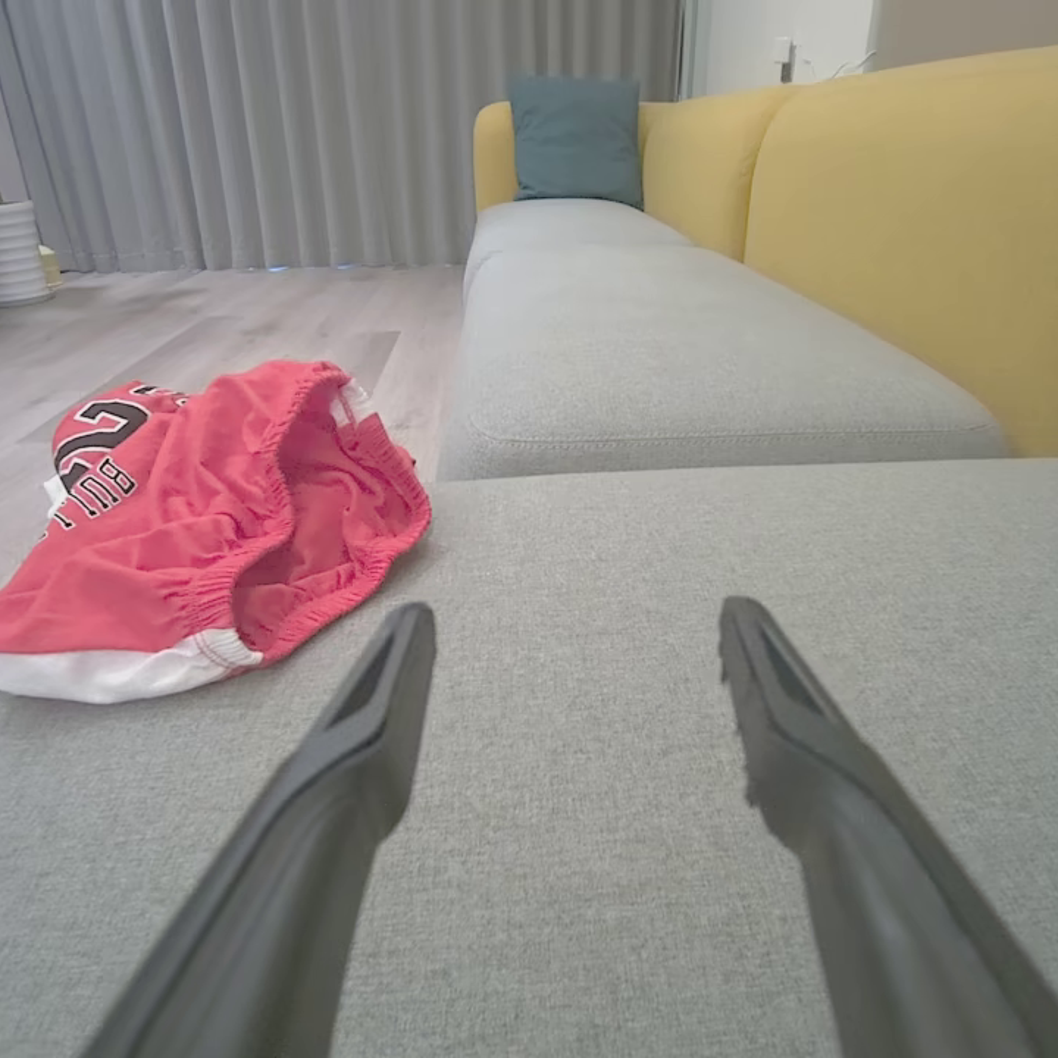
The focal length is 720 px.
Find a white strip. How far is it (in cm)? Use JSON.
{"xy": [99, 678], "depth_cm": 28.3}
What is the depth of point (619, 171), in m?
2.584
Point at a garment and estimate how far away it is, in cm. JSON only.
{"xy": [237, 494], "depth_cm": 36.7}
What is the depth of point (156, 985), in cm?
5.5
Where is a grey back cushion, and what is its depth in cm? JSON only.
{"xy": [576, 115], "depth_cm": 253.4}
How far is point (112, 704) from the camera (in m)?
0.290
